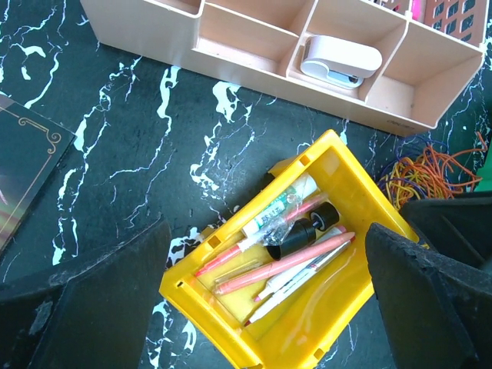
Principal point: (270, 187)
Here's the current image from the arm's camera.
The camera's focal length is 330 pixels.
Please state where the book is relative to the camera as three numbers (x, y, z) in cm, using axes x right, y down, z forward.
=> (-20.2, -3.4, 25.3)
